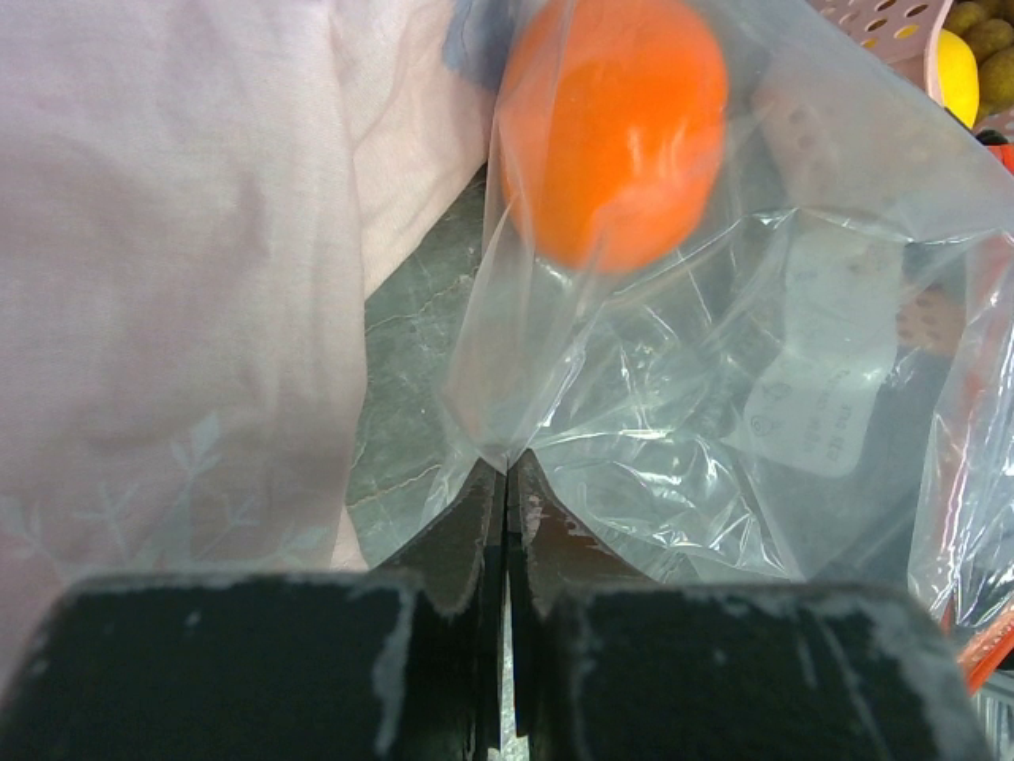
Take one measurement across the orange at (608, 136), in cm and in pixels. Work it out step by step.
Physical size ≈ 6.7 cm
Edges: (499, 136), (723, 136)
Size in the image = 723 - 499 = 224 px
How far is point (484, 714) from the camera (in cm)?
6.1
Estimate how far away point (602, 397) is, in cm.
21.5
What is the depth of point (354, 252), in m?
0.129
